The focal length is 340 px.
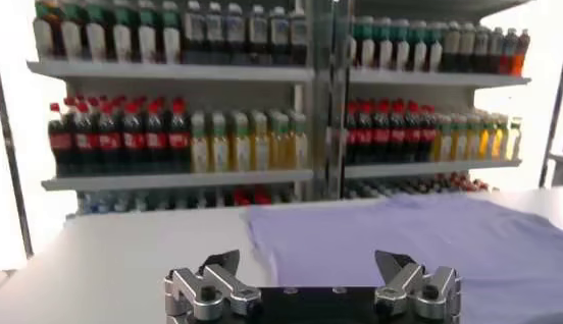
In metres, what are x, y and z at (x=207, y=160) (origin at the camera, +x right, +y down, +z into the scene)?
(-0.173, -0.003, 0.797)

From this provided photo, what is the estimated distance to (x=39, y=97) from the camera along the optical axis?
0.956 m

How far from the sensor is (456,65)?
933 mm

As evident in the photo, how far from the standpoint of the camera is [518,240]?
448 millimetres

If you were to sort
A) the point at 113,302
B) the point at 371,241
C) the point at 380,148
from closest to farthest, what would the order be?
1. the point at 113,302
2. the point at 371,241
3. the point at 380,148

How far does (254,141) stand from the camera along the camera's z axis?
81.5 centimetres

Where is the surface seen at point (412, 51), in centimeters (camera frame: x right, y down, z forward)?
(34.2, -28.7, 87.9)

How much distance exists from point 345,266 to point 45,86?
996mm

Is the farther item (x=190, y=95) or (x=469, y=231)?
(x=190, y=95)

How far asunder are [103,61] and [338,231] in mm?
600

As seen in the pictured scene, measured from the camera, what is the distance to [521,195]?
60.9 cm

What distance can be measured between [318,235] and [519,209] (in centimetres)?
36.3

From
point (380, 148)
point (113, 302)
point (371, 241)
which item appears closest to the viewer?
point (113, 302)

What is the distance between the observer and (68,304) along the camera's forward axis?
0.324 meters

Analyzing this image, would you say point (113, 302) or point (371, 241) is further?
point (371, 241)

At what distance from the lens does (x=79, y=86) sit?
89.0 cm

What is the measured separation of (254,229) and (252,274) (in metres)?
0.102

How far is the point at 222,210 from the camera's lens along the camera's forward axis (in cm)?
52.5

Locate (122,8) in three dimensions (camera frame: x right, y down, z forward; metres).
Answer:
(-0.328, -0.317, 0.712)

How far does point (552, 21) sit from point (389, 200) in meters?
1.254

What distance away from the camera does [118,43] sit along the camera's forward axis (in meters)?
0.712

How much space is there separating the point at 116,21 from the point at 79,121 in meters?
0.228

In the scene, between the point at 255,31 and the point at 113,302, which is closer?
the point at 113,302
